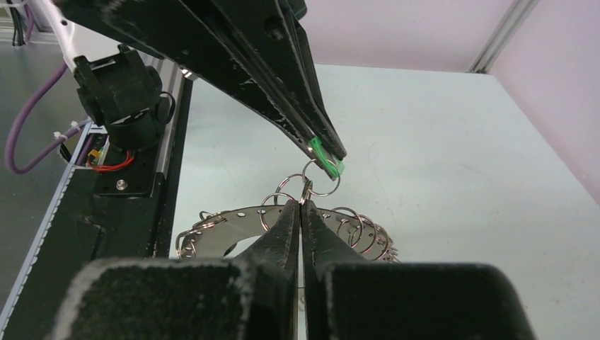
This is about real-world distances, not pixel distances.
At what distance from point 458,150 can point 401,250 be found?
0.837 feet

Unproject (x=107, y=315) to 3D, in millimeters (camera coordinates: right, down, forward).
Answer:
(-20, 15, 31)

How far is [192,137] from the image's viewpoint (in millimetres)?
492

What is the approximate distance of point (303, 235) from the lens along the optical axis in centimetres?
10.4

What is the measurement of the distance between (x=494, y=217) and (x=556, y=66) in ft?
1.232

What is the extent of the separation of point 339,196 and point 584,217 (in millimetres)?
418

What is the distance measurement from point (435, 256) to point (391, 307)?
17.32 inches

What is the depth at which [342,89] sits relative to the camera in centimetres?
62.4

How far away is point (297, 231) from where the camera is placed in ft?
0.354

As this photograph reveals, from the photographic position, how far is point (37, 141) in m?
0.443

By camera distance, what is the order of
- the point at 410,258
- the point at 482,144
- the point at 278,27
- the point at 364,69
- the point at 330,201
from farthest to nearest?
the point at 364,69 > the point at 482,144 > the point at 330,201 > the point at 410,258 > the point at 278,27

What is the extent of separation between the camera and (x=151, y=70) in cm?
38.1

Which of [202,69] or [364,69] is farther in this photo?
[364,69]

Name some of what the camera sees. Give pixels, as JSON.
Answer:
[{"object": "flat grey keyring", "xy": [230, 221]}]

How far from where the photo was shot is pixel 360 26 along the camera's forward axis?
0.685m

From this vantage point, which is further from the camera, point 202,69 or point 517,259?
point 517,259

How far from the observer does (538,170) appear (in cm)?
55.8

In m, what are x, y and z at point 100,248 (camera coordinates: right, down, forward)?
(-0.241, 0.093, 0.361)
